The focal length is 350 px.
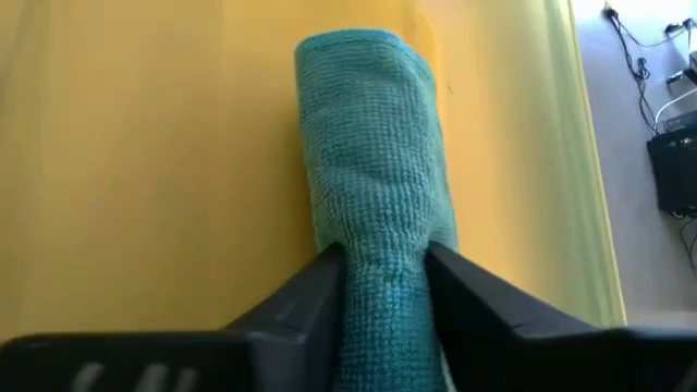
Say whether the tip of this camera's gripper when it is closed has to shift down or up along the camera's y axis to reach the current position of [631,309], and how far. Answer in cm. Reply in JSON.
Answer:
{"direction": "down", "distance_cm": 54.6}

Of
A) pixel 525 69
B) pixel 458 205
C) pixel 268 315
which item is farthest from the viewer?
pixel 525 69

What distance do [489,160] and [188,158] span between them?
14.8 centimetres

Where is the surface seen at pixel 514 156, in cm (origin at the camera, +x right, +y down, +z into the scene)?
(9.4, -2.3, 20.2)

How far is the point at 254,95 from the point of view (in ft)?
0.456

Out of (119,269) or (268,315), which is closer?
(268,315)

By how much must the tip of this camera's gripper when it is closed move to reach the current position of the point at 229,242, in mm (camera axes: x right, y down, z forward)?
(-53, -3, 13)

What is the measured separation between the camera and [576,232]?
0.213 meters

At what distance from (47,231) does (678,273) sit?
2.877 meters

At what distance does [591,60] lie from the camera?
2196 millimetres

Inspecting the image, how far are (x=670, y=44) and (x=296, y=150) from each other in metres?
3.920

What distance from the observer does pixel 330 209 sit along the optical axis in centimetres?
9.7

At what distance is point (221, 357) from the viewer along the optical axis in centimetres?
3.5

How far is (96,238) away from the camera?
0.343ft

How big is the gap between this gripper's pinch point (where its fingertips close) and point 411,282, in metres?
0.022

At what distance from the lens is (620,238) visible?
1.887 m

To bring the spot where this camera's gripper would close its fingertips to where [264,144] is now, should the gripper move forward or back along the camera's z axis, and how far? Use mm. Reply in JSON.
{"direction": "forward", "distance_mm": 28}

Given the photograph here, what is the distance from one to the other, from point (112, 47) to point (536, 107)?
22.4cm

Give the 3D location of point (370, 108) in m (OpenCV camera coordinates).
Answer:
(0.006, -0.026, 0.101)

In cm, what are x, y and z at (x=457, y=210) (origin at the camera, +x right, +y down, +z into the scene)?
(5.2, 0.6, 17.3)

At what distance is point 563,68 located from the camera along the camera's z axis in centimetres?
24.4

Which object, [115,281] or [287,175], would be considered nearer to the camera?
[115,281]

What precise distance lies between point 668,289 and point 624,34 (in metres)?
1.748

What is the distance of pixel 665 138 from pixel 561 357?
303.2cm

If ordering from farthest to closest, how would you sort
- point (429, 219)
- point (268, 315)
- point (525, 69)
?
1. point (525, 69)
2. point (429, 219)
3. point (268, 315)

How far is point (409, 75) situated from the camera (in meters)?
0.106

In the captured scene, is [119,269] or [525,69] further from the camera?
[525,69]
